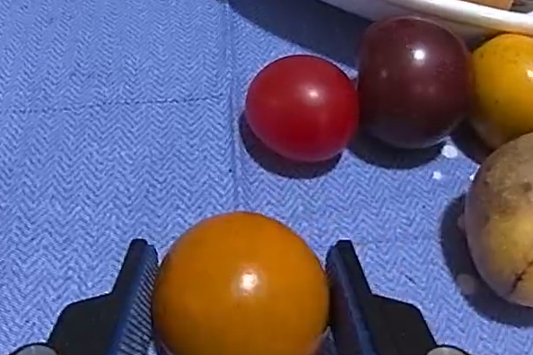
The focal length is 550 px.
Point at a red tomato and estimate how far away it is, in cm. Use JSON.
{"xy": [300, 108], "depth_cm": 14.5}
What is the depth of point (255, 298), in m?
0.099
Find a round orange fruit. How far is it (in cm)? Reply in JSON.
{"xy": [240, 298], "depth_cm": 9.9}
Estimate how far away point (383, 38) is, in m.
0.150
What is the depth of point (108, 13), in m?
0.202
